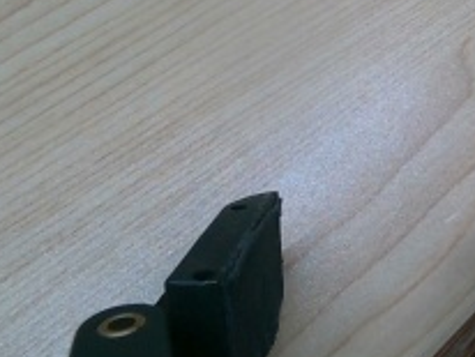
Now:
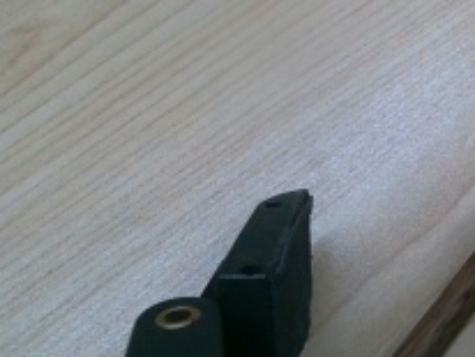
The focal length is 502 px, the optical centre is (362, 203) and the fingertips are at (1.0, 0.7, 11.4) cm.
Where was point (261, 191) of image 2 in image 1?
[183, 179]
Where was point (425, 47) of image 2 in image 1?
[353, 43]
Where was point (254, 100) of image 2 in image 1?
[181, 90]
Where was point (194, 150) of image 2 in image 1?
[117, 138]
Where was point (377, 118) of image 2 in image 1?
[305, 109]
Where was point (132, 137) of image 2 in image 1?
[51, 124]
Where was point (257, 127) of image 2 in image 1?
[183, 116]
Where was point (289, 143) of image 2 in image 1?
[215, 132]
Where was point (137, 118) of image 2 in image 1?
[57, 106]
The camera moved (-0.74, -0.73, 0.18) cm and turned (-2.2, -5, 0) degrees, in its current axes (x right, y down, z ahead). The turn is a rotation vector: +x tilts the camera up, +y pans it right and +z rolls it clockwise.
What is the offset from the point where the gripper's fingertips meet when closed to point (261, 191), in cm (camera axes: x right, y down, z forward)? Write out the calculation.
Match in image 1: (183, 179)
Lens distortion: small
With the camera's turn undone = (183, 179) rotated by (2.2, 5, 0) degrees = (231, 161)
Disparity in x = 231 - 261 = -30 px
Pixels from centre = 231 - 362 = -131 px
Depth = (focal length × move right - pixels from centre × move ahead) / disparity = (502 × (-0.74) - (-131) × 0.18) / (-30) = (-371.48 - (-23.58)) / (-30) = -347.9 / (-30) = 11.6 cm
Right of the camera = (x - centre x) × depth / focal length = (261 - 362) × 11.6 / 502 = -2.3 cm
Down from the camera = (y - centre y) × depth / focal length = (191 - 203) × 11.6 / 502 = -0.3 cm
Offset = (right, down, depth) - fingertips = (-2.3, -0.3, 11.6) - (1.0, 0.7, 11.4) = (-3.3, -1.0, 0.2) cm
Between the fingers? maybe
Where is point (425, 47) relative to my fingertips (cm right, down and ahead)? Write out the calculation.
Match in image 1: (353, 43)
Lens distortion: small
With the camera's turn undone = (353, 43) rotated by (2.2, 5, 0) degrees = (397, 21)
Disparity in x = 397 - 425 = -28 px
Pixels from centre = 397 - 362 = 35 px
Depth = (focal length × move right - pixels from centre × move ahead) / disparity = (502 × (-0.74) - 35 × 0.18) / (-28) = (-371.48 - 6.3) / (-28) = -377.78 / (-28) = 13.5 cm
Right of the camera = (x - centre x) × depth / focal length = (425 - 362) × 13.5 / 502 = 1.7 cm
Down from the camera = (y - centre y) × depth / focal length = (47 - 203) × 13.5 / 502 = -4.2 cm
Offset = (right, down, depth) - fingertips = (1.7, -4.2, 13.5) - (1.0, 0.7, 11.4) = (0.7, -4.9, 2.1) cm
Between the fingers? no
